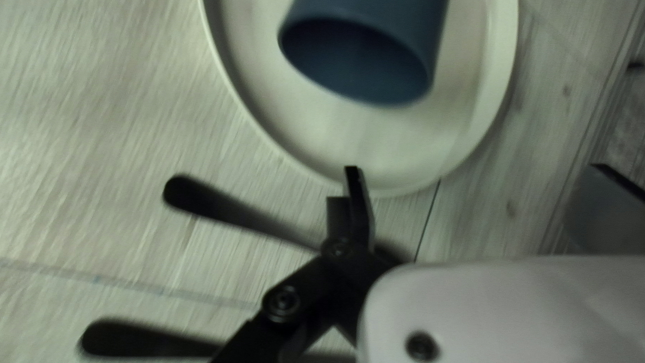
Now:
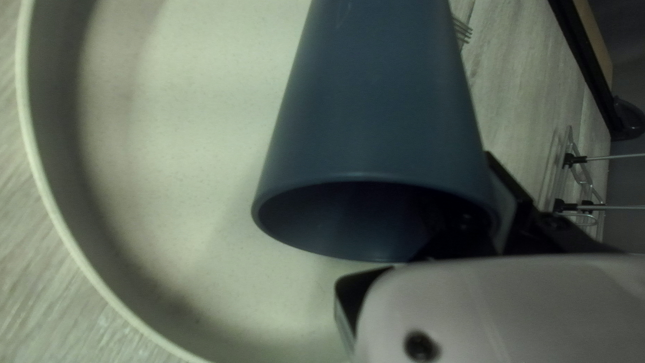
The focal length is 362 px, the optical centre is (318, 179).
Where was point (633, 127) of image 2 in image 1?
out of view
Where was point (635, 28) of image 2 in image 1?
out of view
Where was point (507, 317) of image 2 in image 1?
on the gripper
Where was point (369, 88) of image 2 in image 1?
out of view
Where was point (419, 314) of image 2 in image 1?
on the gripper
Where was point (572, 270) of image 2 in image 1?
on the gripper
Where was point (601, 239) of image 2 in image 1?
on the gripper
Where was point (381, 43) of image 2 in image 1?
out of view
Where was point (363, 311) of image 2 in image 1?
on the gripper
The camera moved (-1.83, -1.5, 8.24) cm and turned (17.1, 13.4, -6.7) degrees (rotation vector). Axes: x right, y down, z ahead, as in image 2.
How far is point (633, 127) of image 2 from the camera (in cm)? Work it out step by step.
Same point in image 1: out of view, so can't triangulate
Depth by eye ≈ 64.5 cm
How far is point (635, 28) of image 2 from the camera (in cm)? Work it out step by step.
Same point in image 1: out of view, so can't triangulate
Depth by eye ≈ 70.9 cm
